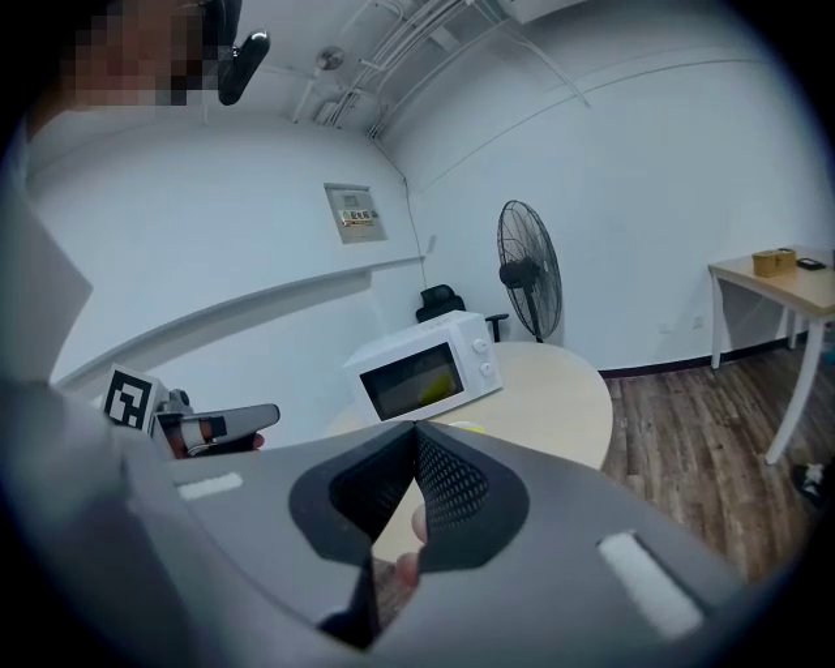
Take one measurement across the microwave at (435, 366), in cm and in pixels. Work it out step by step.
Actual span ≈ 43.1 cm
Edge pixels: (354, 397), (492, 345)
Apparent span = √((492 − 354)² + (397 − 345)²) = 147 px
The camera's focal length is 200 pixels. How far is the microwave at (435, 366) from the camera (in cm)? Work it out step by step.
Distance = focal length × actual span / apparent span = 200 × 43.1 / 147 = 58.6 cm
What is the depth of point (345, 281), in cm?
147.5
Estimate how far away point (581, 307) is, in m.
1.233
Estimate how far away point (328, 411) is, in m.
1.241
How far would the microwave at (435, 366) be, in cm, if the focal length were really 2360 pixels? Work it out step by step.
Distance = focal length × actual span / apparent span = 2360 × 43.1 / 147 = 691.9 cm
